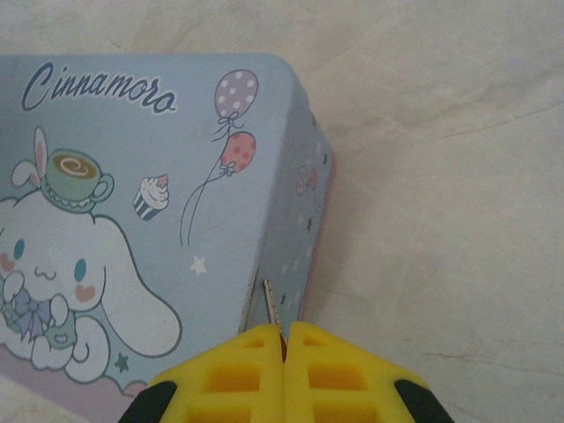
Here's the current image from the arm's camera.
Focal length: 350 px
What is the distance between the camera and the surface at (270, 182)? Reply in plain English.
=> It's about 10 cm away.
How far does the surface at (130, 391) sit from the surface at (537, 367)? Reply in plain English.
=> I'd say 15 cm.
Find the depth of the surface at (364, 388). Reply in plain English.
=> Roughly 6 cm from the viewpoint.
